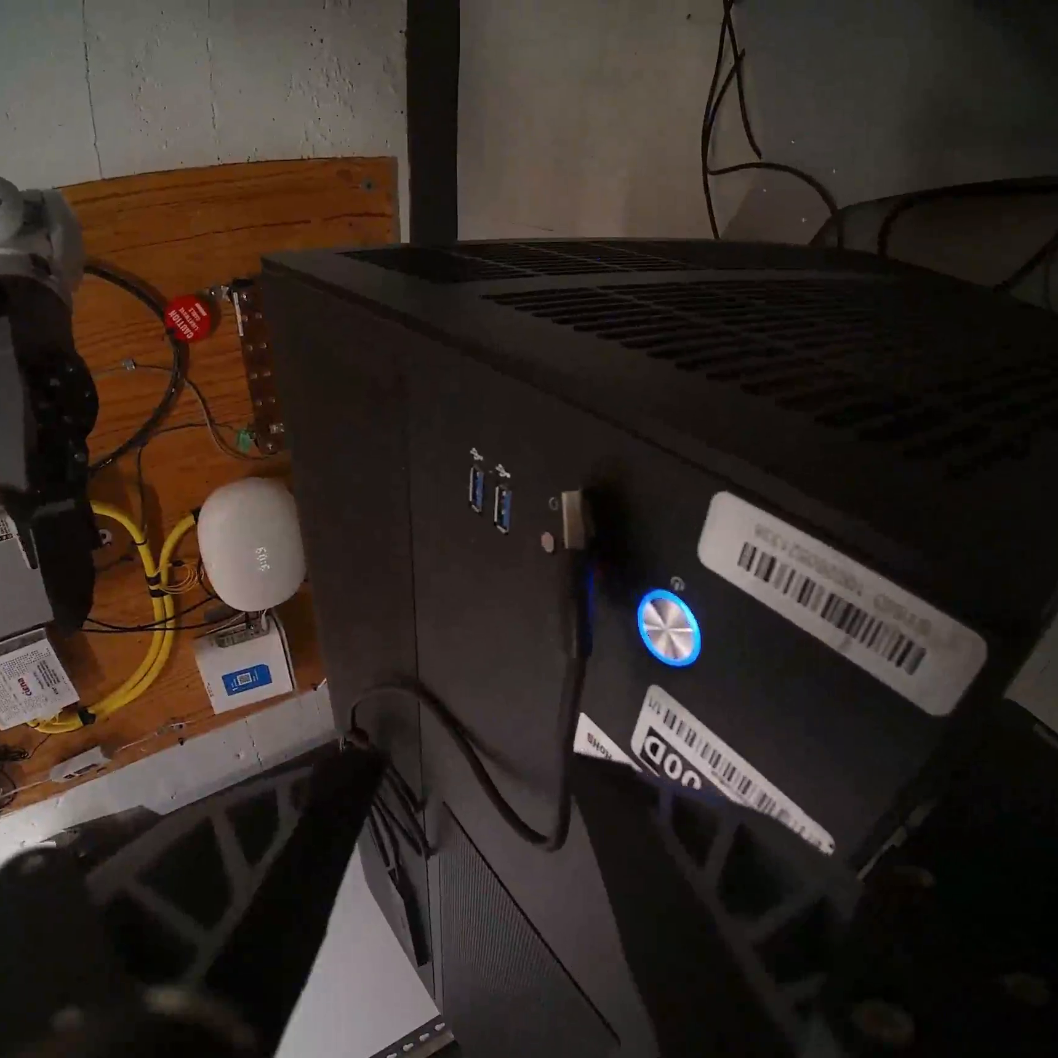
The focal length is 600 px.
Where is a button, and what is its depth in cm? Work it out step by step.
Pixel: (668, 628)
Opposite edges: (649, 592), (688, 664)
Apparent size = sqrt((688 - 649)^2 + (664 - 592)^2) = 82 px
True size: about 1.8 cm
Depth = focal length * true size / apparent size = 600 * 1.8 / 82 = 13.2 cm
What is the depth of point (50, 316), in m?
0.268
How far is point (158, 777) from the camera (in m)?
1.539
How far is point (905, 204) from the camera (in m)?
0.512
